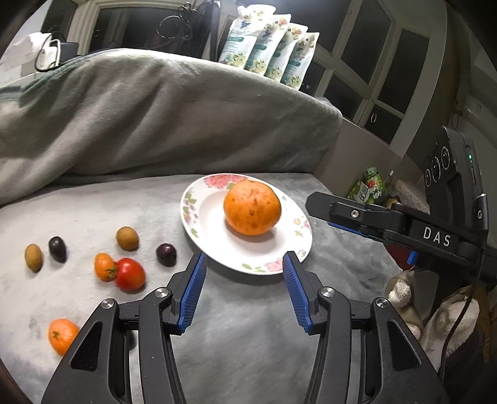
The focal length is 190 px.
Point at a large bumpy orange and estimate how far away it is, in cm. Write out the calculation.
Pixel: (252, 206)
Edge pixels: (230, 189), (273, 226)
Span in pixels = √((273 − 230)² + (226 − 189)²) = 57 px
Physical span ≈ 7.1 cm
Depth = focal length × physical span / span in pixels = 190 × 7.1 / 57 = 23.7 cm
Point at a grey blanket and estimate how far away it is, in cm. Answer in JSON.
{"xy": [120, 114], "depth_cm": 18.9}
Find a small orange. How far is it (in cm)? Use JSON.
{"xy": [106, 269], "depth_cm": 13.7}
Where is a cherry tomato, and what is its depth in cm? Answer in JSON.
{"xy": [130, 278], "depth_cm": 13.9}
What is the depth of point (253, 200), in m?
0.225
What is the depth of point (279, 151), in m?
0.390
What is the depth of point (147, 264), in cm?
17.7
